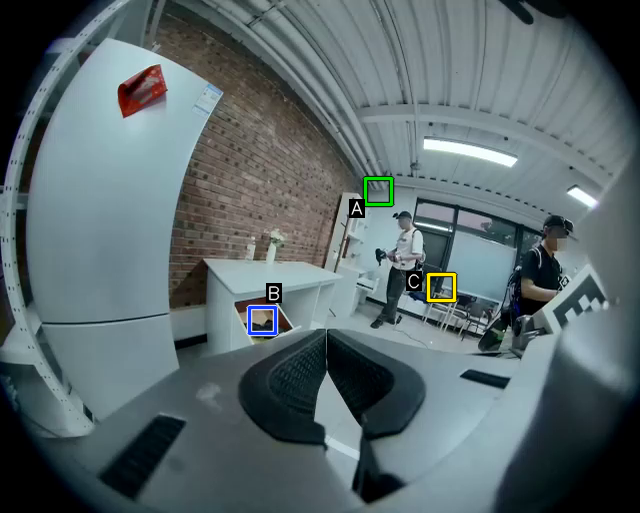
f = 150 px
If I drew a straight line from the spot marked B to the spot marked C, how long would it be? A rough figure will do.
The distance is about 3.5 meters.
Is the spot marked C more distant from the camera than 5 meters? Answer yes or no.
no
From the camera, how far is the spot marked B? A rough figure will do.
It's 0.9 meters away.
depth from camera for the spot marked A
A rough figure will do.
The spot marked A sits about 3.2 meters away.
